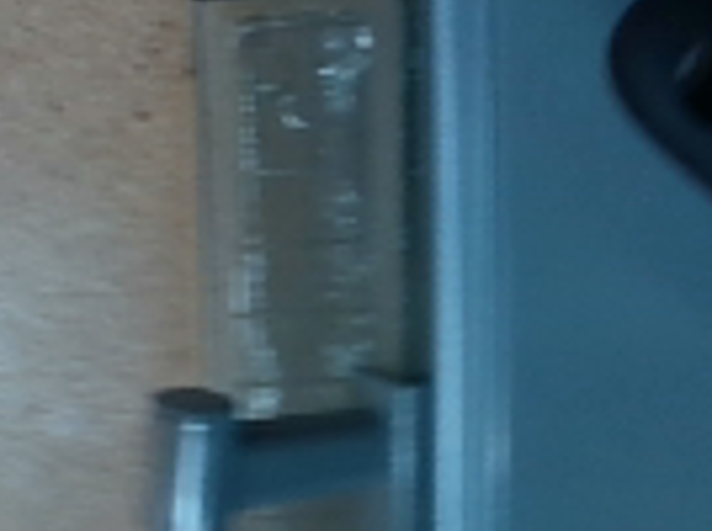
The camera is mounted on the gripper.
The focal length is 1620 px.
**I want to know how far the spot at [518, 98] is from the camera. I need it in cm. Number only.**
29.3

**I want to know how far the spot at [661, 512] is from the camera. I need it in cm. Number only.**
31.0

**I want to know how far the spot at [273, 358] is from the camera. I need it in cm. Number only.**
45.0

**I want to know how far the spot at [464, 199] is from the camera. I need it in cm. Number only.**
29.5

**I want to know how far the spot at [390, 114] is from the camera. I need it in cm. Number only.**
30.3

